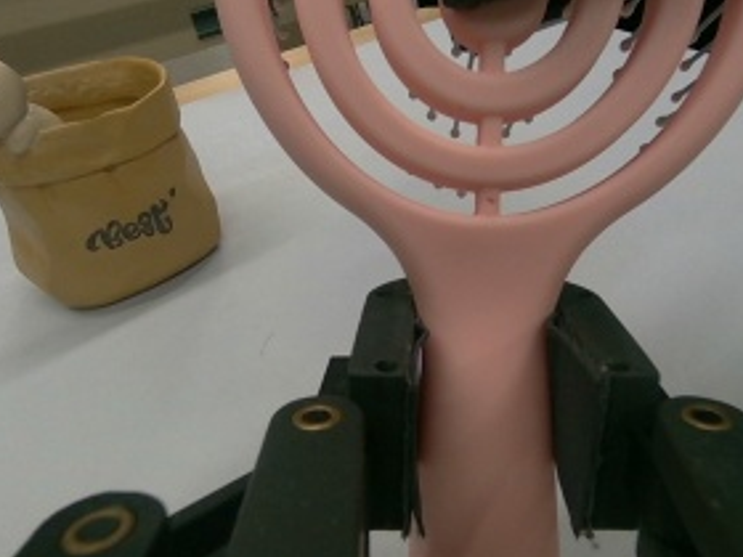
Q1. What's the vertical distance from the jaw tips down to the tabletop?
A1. The drop is 7.7 cm.

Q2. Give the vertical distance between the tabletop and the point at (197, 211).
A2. Its height is 2.6 cm.

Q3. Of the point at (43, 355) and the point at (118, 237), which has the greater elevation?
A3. The point at (118, 237) is higher.

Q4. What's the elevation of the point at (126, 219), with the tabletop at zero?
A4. Its height is 3.8 cm.

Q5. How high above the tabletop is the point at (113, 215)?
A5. Its height is 4.2 cm.

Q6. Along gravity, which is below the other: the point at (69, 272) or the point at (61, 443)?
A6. The point at (61, 443) is lower.

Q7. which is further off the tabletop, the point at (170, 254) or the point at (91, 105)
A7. It's the point at (91, 105).

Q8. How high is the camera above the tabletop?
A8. The camera is at 15.9 cm.

